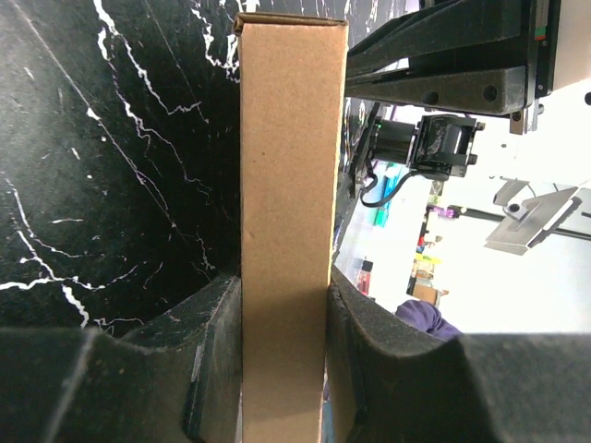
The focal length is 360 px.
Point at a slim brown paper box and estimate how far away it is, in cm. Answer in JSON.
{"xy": [292, 55], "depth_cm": 9.7}
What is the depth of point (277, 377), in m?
0.123
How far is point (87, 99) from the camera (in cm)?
10.2
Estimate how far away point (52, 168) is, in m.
0.097
